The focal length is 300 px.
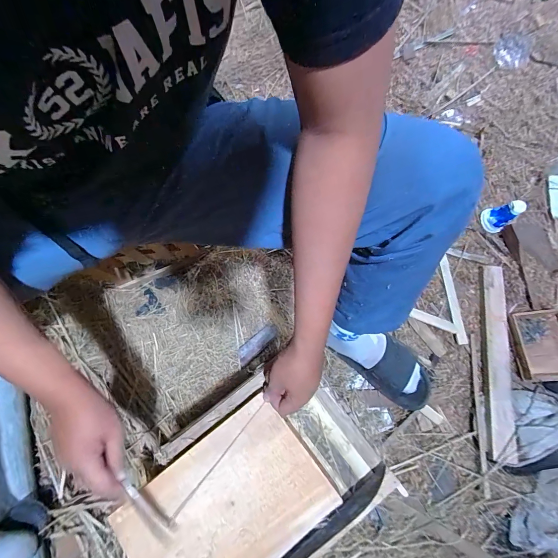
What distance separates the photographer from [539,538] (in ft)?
2.086

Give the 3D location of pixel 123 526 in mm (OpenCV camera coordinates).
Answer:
(-222, 354, 424)

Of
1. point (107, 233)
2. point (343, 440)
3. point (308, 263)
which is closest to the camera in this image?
point (308, 263)

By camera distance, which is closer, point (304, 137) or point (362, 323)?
point (304, 137)

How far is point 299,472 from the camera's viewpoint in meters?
0.437

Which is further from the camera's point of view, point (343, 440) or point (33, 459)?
point (33, 459)

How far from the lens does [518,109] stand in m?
0.868

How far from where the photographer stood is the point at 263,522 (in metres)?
0.423

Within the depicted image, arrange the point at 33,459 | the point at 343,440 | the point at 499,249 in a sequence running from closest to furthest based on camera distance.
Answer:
the point at 343,440, the point at 33,459, the point at 499,249

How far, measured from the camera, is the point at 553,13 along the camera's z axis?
93.9cm

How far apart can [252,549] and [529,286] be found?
84.2 cm

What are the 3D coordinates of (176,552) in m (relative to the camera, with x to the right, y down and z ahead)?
(-0.142, 0.382, 0.414)

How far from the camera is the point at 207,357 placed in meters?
0.710

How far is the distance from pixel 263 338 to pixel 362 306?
26.5 centimetres

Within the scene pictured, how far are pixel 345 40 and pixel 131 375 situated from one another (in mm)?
771

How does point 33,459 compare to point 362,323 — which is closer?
point 362,323

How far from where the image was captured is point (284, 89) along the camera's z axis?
0.905 metres

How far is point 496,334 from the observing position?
0.749m

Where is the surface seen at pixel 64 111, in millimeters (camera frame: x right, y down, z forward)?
(-138, -108, 192)

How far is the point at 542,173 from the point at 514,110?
0.665ft

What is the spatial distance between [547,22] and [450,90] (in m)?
0.399

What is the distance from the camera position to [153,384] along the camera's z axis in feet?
2.345

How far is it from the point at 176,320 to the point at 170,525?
16.82 inches
